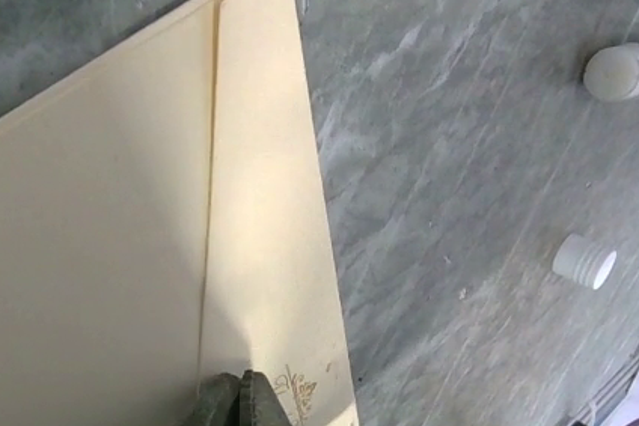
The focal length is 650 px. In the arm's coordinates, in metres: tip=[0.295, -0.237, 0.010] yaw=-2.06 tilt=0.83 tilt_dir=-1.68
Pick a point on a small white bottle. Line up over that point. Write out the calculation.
Small white bottle: at (633, 68)
Going straight down, the gripper lands at: (226, 375)
Offset right in the image ≈ 0.163 m
Offset up in the image ≈ 0.044 m
Image right, in the arm's axes = (cos(yaw), sin(yaw)) = (cos(-2.06), sin(-2.06)) = (-0.470, -0.883)
Image up, in the arm's axes = (-sin(yaw), cos(yaw)) = (0.883, -0.470)
Move = offset right × image right + offset up × image up = 0.163 × (-0.470, -0.883) + 0.044 × (0.883, -0.470) = (-0.038, -0.165) m
Goal = tip + move = (0.295, -0.237) + (-0.038, -0.165) = (0.257, -0.402) m
Length of the move = √((-0.038)² + (-0.165)²) = 0.169 m
Lined up to begin with (within 0.02 m)? 0.169 ≥ 0.02, so no
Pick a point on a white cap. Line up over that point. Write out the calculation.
White cap: at (585, 259)
Going straight down, the gripper lands at: (226, 375)
Offset right in the image ≈ 0.204 m
Offset up in the image ≈ -0.049 m, ignoring height (the point only appears above the landing spot because of the viewpoint)
Image right, in the arm's axes = (cos(yaw), sin(yaw)) = (cos(-2.06), sin(-2.06)) = (-0.470, -0.883)
Image up, in the arm's axes = (-sin(yaw), cos(yaw)) = (0.883, -0.470)
Move = offset right × image right + offset up × image up = 0.204 × (-0.470, -0.883) + (-0.049) × (0.883, -0.470) = (-0.139, -0.157) m
Goal = tip + move = (0.295, -0.237) + (-0.139, -0.157) = (0.156, -0.394) m
Length of the move = √((-0.139)² + (-0.157)²) = 0.210 m
Lined up to begin with (within 0.02 m)? 0.210 ≥ 0.02, so no
